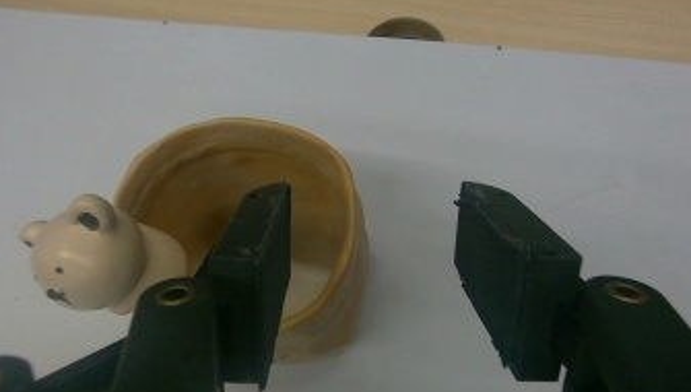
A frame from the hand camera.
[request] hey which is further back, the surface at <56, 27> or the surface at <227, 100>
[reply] The surface at <56, 27> sits farther back.
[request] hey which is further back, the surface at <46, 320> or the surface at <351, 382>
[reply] The surface at <46, 320> sits farther back.
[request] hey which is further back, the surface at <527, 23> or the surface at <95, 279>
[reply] The surface at <527, 23> sits farther back.
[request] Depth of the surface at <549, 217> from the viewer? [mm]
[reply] Maybe 196 millimetres.
